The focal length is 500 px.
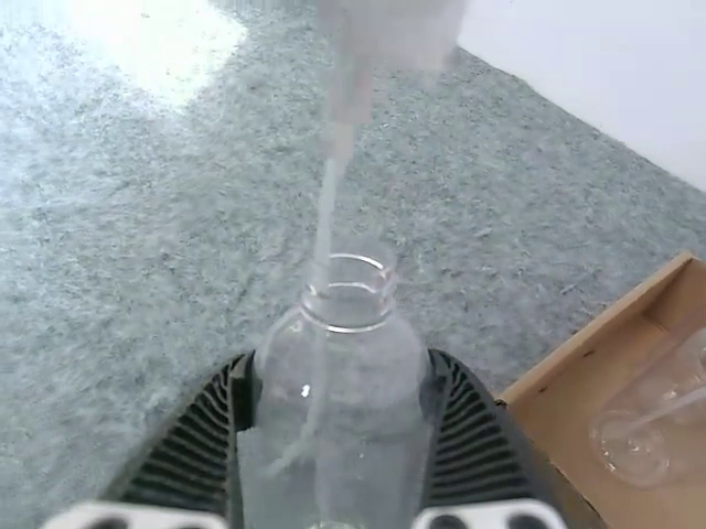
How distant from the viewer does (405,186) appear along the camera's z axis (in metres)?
0.331

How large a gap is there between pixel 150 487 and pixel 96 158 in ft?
0.950

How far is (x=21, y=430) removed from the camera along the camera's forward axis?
0.732 feet

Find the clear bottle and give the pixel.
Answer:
(331, 380)

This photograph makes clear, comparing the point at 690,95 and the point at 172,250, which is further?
the point at 690,95

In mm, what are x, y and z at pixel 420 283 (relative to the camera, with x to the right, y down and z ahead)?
(33, 11, 288)

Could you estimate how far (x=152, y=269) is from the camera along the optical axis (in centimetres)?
27.4

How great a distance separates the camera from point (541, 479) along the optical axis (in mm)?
83

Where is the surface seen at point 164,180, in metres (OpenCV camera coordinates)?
(-0.124, -0.053, 0.311)

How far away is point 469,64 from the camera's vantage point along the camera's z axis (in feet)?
1.417

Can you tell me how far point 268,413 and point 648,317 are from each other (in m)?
0.247

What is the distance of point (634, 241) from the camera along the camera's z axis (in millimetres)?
328

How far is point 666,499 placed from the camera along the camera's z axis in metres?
0.229

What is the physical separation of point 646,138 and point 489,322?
0.727ft

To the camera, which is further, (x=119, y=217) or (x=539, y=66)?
(x=539, y=66)

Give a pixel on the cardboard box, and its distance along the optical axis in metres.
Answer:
[601,358], 0.268 metres

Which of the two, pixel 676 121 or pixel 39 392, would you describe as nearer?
pixel 39 392

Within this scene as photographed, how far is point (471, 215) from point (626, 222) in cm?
10.8

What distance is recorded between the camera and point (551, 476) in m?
0.085
